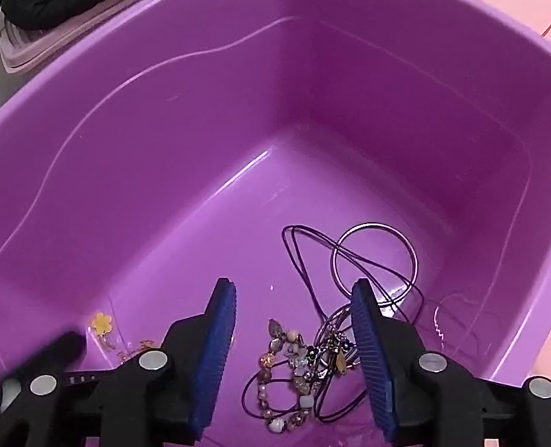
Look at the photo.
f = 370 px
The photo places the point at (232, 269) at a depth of 30.2 cm.
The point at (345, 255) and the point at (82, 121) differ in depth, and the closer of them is the point at (82, 121).
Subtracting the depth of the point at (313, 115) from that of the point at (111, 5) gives 31.1 cm.
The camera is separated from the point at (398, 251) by 29.5 cm.
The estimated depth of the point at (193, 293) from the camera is 29.7 cm.
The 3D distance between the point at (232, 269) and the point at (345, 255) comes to 9.3 cm.
